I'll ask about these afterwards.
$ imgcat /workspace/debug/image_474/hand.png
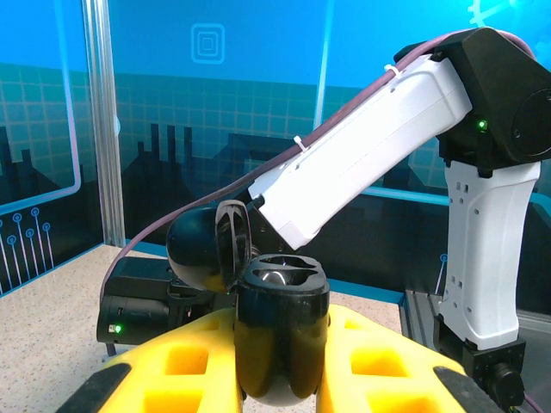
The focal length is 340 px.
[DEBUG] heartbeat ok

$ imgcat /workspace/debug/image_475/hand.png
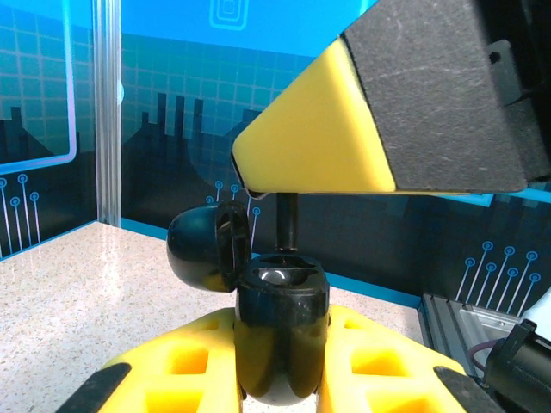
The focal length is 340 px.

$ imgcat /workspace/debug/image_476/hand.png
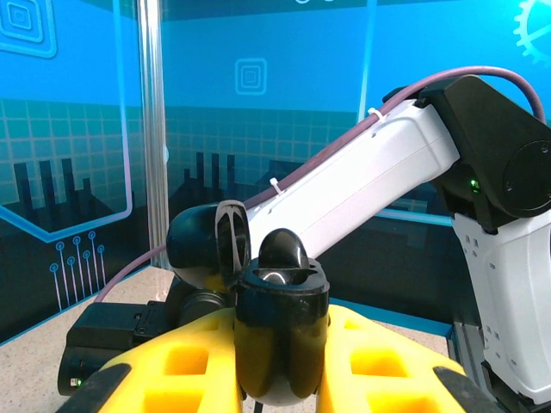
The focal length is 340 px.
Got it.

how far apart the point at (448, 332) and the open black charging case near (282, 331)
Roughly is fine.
0.73 m
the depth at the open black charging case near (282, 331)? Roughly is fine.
0.06 m
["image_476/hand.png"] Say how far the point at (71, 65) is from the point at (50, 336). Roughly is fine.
0.50 m
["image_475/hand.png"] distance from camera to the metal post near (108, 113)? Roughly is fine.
0.72 m
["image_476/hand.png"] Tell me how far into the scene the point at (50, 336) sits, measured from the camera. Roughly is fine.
0.58 m
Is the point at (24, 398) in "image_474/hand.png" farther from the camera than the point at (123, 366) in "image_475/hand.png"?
yes
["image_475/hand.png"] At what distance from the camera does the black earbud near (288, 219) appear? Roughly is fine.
0.09 m
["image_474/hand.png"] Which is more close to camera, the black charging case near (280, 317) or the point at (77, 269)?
the black charging case near (280, 317)
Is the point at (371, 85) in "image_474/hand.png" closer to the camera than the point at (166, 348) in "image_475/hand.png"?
no
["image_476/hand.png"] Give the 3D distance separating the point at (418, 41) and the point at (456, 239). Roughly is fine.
0.38 m
